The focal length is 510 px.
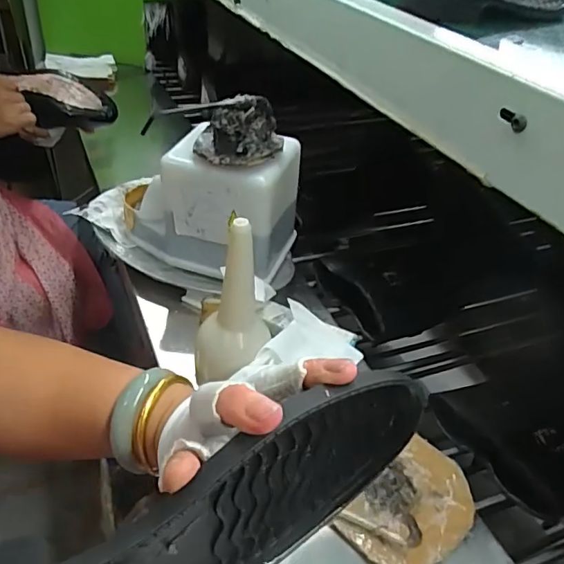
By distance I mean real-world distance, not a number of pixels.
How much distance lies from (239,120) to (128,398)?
38.2cm

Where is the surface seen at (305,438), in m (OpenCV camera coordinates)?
(0.009, 0.070, 0.219)

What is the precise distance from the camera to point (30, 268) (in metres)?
0.97

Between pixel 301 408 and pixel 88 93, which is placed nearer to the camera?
pixel 301 408

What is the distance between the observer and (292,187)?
70.8 centimetres

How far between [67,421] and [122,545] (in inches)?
7.31

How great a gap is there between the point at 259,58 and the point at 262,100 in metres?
0.84

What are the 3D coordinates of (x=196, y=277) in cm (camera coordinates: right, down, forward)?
(-12.4, -0.3, 70.4)

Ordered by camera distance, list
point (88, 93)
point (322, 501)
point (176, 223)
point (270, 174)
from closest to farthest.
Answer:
point (322, 501) < point (270, 174) < point (176, 223) < point (88, 93)

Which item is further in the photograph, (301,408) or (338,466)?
(338,466)

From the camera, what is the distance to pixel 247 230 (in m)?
0.49

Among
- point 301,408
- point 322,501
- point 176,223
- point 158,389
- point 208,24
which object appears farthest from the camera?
point 208,24

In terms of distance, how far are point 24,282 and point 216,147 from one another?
56.5 cm

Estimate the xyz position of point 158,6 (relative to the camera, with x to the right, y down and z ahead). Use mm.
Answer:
(-333, -715, 1361)

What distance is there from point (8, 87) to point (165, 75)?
0.79m

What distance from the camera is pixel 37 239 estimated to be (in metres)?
1.00

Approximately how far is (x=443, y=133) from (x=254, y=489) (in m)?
0.45

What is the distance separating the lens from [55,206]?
1.06m

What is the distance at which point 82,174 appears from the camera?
118.1 cm

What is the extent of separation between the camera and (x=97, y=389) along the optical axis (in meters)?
0.33

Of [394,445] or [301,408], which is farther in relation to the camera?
[394,445]

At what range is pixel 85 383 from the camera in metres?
0.33

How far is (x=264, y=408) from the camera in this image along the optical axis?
190mm
